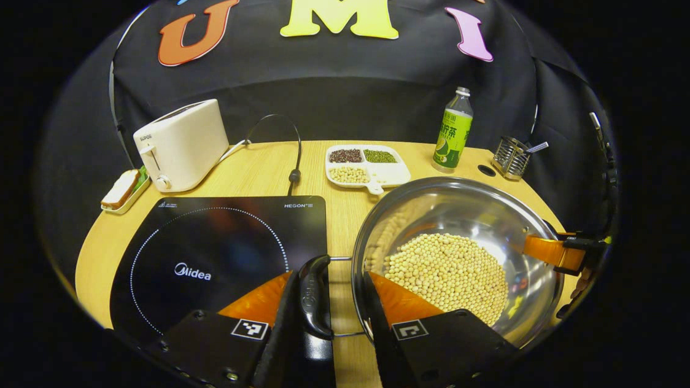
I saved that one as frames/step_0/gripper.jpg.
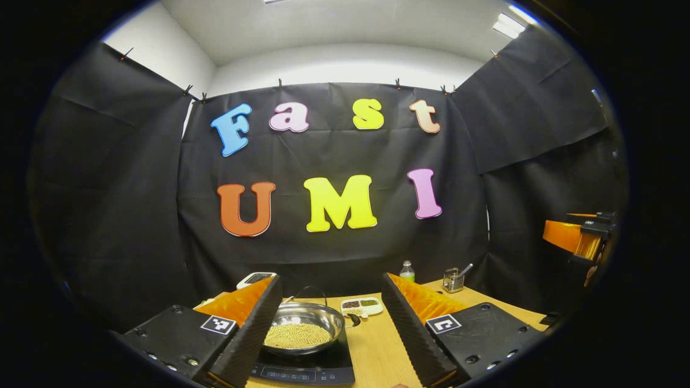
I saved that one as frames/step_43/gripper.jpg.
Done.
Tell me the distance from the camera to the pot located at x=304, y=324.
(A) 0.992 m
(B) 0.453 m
(B)

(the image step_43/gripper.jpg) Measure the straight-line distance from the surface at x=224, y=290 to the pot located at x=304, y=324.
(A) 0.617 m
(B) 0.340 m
(A)

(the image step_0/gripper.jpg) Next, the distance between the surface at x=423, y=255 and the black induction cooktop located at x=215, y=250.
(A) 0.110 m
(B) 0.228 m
(B)

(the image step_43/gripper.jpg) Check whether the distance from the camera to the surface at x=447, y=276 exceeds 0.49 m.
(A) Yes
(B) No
(A)

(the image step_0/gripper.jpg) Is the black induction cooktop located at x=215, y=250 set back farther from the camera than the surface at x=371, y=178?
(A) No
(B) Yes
(A)

